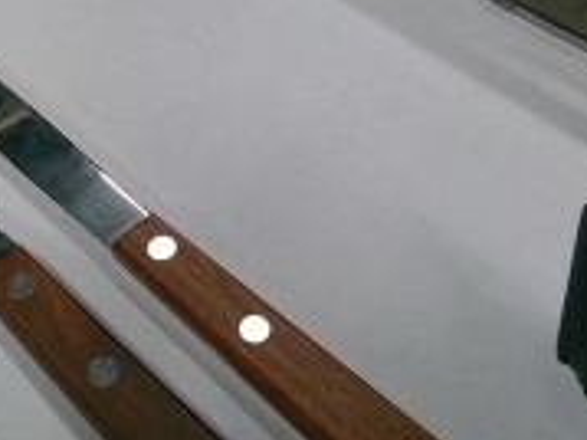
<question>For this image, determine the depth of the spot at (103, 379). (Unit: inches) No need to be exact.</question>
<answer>5 inches</answer>
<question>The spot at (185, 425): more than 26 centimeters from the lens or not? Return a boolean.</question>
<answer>false</answer>
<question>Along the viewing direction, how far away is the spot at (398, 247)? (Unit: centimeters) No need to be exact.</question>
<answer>16 centimeters</answer>
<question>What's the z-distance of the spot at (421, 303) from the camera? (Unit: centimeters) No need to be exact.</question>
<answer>15 centimeters</answer>
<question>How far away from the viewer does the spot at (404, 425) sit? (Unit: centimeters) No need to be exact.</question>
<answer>13 centimeters</answer>
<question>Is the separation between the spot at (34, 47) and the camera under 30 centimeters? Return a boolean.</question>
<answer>true</answer>
